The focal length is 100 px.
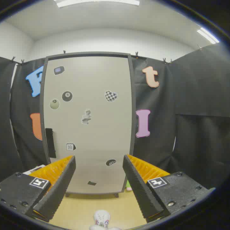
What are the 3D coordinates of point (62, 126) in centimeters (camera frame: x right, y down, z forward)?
(-20.3, 5.2, 36.9)

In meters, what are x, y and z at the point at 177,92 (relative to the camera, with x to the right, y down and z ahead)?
(0.620, -0.256, 0.876)

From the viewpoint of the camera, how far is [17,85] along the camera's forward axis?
77.7 centimetres

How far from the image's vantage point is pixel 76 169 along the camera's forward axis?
0.39 m

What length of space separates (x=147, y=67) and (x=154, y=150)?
1125mm

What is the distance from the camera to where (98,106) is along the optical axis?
15.24 inches

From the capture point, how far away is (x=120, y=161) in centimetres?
41.7

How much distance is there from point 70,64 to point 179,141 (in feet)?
3.61

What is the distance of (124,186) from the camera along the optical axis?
444mm

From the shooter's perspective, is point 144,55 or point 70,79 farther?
point 144,55

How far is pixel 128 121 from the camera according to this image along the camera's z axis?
1.336ft

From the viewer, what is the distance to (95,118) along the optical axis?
38.8cm

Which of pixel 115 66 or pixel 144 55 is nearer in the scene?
pixel 115 66

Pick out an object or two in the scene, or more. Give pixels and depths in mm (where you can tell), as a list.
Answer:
- dark vertical handle (50,142): 357 mm
- shoe cabinet (87,124): 384 mm
- wooden floor (81,207)
- white shoe (102,219)

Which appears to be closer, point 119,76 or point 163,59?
point 119,76

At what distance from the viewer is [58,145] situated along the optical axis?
1.213 feet

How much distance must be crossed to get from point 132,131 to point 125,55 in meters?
0.38

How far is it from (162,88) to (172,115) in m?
0.36
